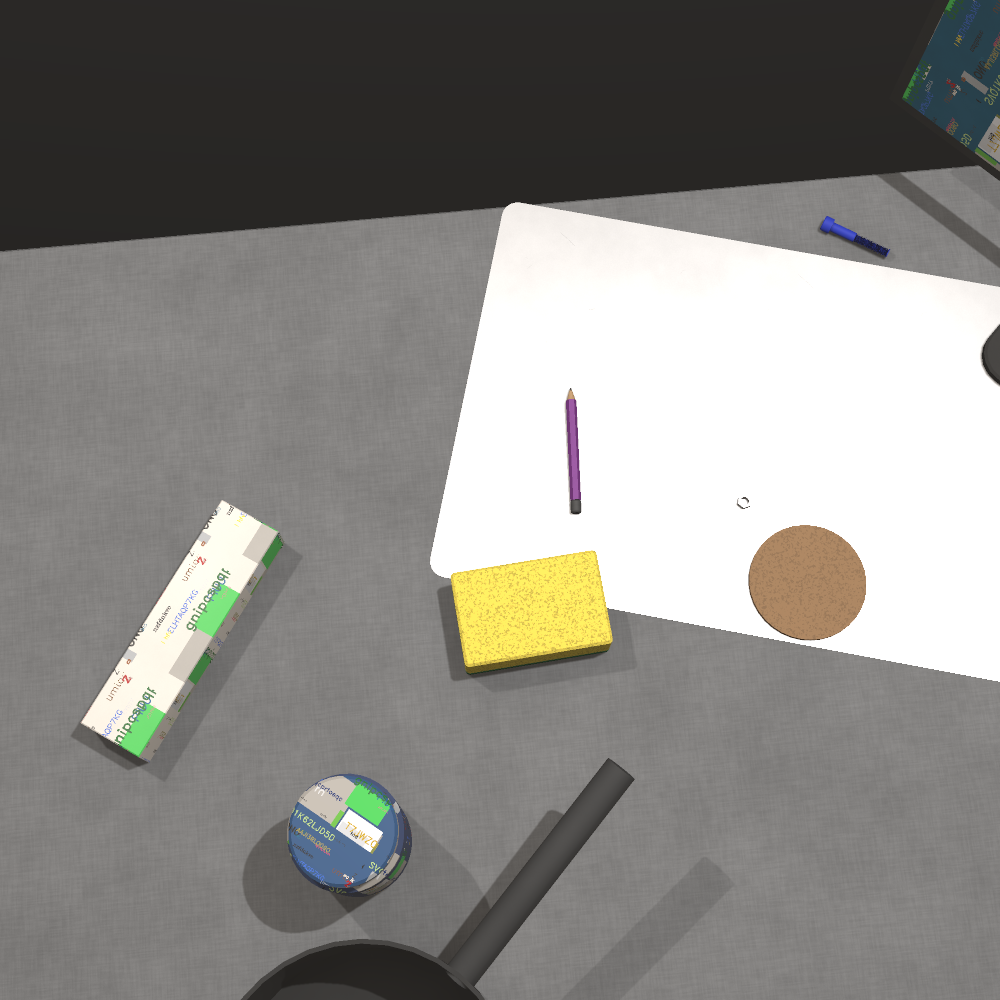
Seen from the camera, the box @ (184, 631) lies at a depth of 114.8 cm.
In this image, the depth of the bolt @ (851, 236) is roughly 126.2 cm.
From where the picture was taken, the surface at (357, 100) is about 163.1 cm away.
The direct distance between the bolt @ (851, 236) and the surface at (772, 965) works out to 56.7 cm.
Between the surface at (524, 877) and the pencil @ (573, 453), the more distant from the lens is the pencil @ (573, 453).
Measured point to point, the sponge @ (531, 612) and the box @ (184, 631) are 25.3 cm apart.
